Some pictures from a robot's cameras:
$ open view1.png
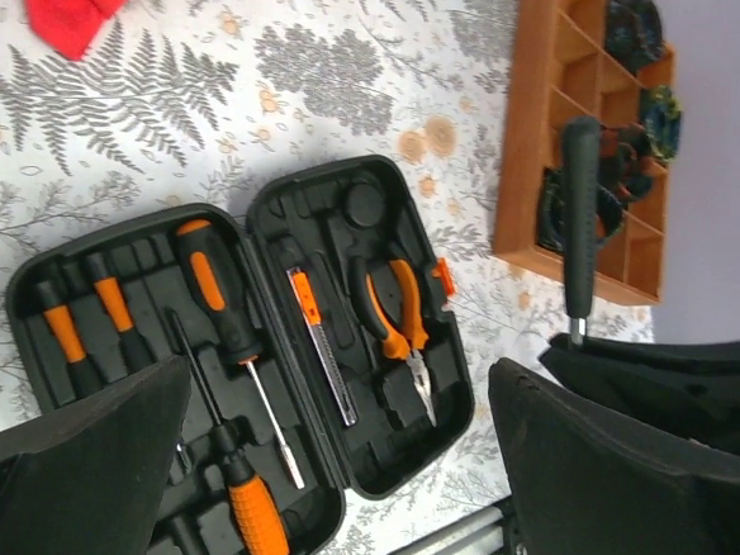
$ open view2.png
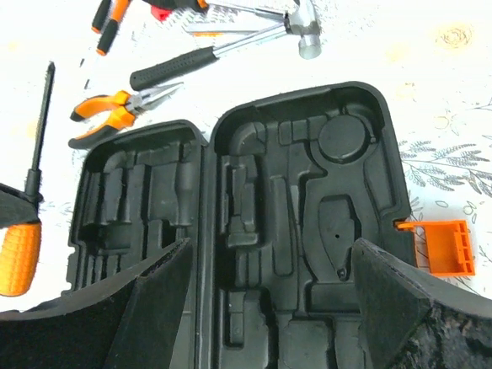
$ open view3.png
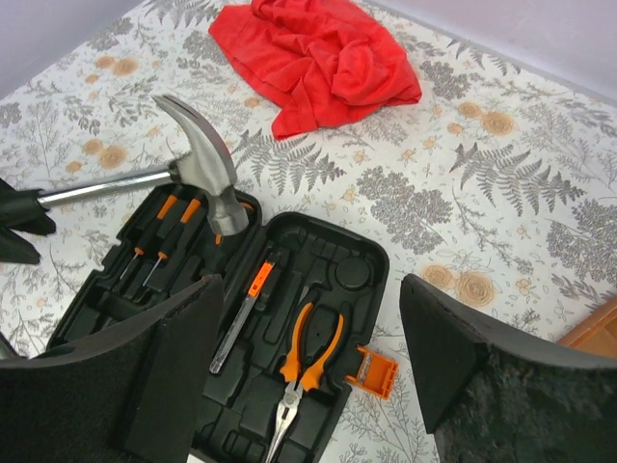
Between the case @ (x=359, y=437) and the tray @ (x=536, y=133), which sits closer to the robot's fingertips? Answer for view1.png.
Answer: case
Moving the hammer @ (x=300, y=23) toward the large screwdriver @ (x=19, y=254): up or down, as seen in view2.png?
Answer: down
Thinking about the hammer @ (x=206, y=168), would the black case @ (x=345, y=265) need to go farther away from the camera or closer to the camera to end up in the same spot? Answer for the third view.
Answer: closer
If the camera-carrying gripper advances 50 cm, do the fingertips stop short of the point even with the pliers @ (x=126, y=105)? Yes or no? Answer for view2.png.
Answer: No.
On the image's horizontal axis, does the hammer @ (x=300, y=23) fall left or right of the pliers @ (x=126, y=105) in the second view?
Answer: right
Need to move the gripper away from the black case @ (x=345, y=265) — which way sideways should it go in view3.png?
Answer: left
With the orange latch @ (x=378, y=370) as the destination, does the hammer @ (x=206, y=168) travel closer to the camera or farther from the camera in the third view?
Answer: farther
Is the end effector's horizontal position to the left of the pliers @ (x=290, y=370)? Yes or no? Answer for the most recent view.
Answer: No.
